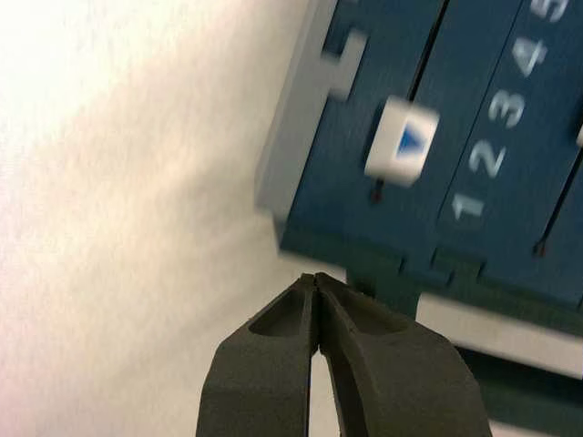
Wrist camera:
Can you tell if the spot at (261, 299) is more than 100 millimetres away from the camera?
Yes
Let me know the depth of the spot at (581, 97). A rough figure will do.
115 millimetres.
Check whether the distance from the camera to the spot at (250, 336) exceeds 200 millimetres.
No
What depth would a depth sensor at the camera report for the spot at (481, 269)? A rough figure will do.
125 millimetres from the camera.
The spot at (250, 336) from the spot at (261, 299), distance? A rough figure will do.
About 121 millimetres, straight-line.
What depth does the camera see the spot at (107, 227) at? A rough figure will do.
I'd estimate 195 millimetres.
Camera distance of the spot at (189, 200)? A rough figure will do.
About 195 millimetres.
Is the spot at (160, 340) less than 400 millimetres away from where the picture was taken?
Yes
